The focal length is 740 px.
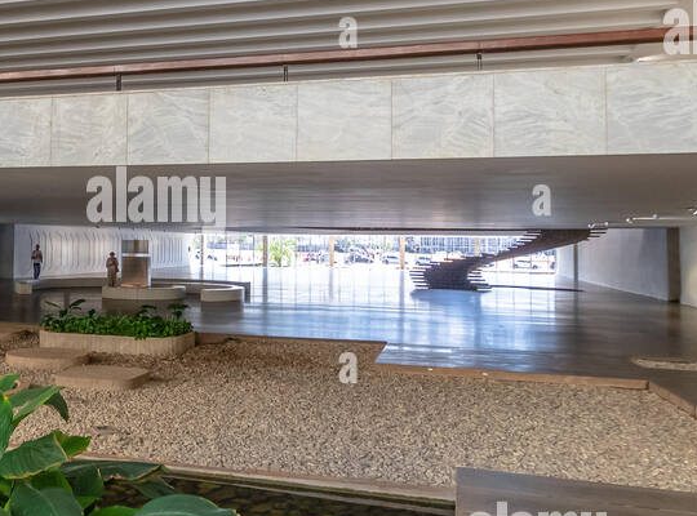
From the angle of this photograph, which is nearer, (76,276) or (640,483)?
(640,483)

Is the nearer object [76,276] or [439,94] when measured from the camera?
[439,94]

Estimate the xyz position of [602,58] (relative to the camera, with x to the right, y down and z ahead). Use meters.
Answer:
(4.18, -3.49, 14.56)

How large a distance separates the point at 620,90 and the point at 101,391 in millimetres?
5368

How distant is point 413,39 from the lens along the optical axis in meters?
13.4

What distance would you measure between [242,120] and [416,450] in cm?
319

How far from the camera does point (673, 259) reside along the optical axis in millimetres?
21437

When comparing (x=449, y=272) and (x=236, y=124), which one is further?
(x=449, y=272)

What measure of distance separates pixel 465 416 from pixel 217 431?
229 cm

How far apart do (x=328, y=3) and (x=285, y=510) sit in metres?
9.15

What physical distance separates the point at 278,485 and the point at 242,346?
596 cm

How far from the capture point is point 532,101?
6528mm

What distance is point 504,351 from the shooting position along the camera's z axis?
35.7 feet

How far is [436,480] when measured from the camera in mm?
5128

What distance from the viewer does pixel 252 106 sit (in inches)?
265

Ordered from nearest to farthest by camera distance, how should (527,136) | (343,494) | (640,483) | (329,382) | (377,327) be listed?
(343,494), (640,483), (527,136), (329,382), (377,327)

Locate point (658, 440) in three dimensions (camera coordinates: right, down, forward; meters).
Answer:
(2.29, 1.43, 6.57)

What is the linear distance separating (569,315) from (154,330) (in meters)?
10.1

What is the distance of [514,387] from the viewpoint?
851 cm

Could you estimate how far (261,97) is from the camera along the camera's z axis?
6.74 metres

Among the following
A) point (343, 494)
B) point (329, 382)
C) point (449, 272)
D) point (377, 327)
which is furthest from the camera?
point (449, 272)

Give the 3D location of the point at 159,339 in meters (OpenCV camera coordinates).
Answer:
(-2.47, 1.07, 9.31)

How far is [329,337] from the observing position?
11.6 m
